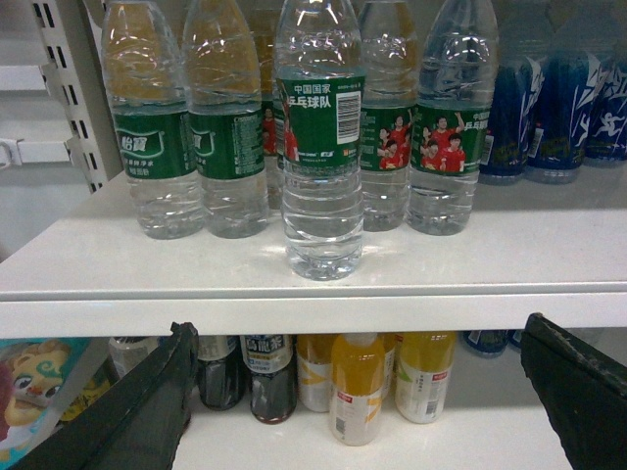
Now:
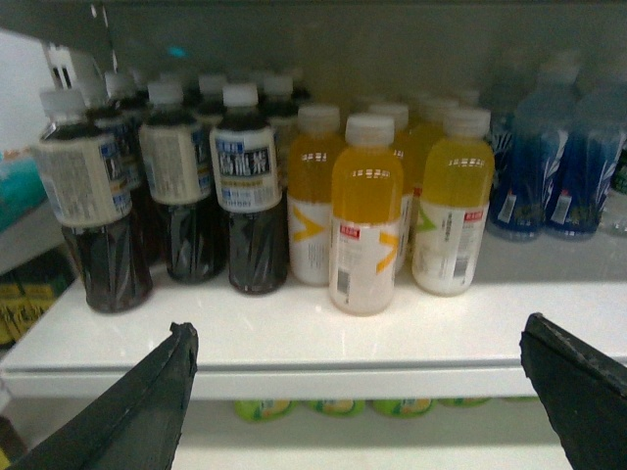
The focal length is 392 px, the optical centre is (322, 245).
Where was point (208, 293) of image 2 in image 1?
[234, 421]
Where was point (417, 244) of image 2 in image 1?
[399, 386]
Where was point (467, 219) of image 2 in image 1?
[436, 379]
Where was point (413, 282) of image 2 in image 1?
[397, 409]
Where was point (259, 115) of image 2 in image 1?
hidden
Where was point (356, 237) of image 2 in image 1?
[349, 401]
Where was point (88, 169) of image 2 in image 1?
hidden
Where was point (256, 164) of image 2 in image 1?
[274, 345]
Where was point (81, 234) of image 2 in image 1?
hidden
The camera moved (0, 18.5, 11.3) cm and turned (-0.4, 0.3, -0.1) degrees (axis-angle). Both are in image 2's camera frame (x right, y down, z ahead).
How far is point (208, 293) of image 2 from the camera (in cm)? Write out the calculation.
Same point in image 1: (234, 421)
Lens distortion: small
With the camera's turn undone = (234, 421) rotated by (0.4, -0.3, 0.1) degrees = (232, 418)
Disparity in y = 418 - 293 = 125 px
Pixels from centre = 418 - 245 = 173 px
Depth = (focal length × move down - pixels from centre × move ahead) / disparity = (392 × 18.5 - 173 × 11.3) / 125 = (7252 - 1954.9) / 125 = 5297.1 / 125 = 42.4 cm
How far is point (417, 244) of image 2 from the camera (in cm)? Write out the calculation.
Same point in image 1: (399, 386)
Lens distortion: small
With the camera's turn undone = (399, 386) rotated by (0.4, -0.3, 0.1) degrees = (396, 383)
Disparity in y = 383 - 244 = 139 px
Pixels from centre = 383 - 245 = 138 px
Depth = (focal length × move down - pixels from centre × move ahead) / disparity = (392 × 18.5 - 138 × 11.3) / 139 = (7252 - 1559.4) / 139 = 5692.6 / 139 = 41.0 cm
